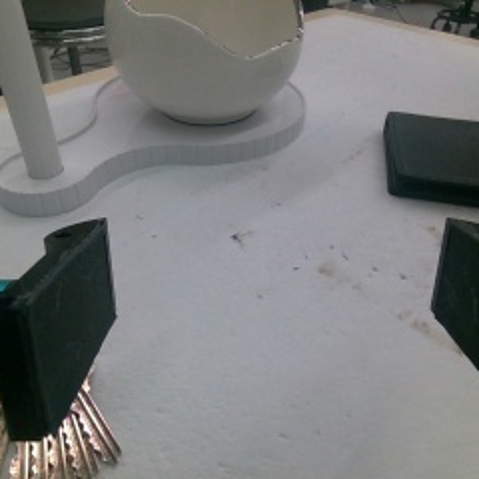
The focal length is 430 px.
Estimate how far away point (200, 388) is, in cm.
16.8
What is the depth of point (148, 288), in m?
0.207
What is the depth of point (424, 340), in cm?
18.9
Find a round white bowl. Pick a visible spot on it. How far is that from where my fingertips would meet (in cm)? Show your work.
Where the fingertips would meet: at (272, 268), depth ~ 11.4 cm
Round white bowl: at (204, 54), depth ~ 25.3 cm
Ahead = object depth - fingertip depth = 25.3 - 11.4 = 13.9 cm
Right of the fingertips ~ -2.8 cm
Down from the fingertips ~ -11.6 cm
Distance = sqrt(ahead**2 + right**2 + down**2) = sqrt(13.9**2 + (-2.8)**2 + (-11.6)**2) = 18.3 cm
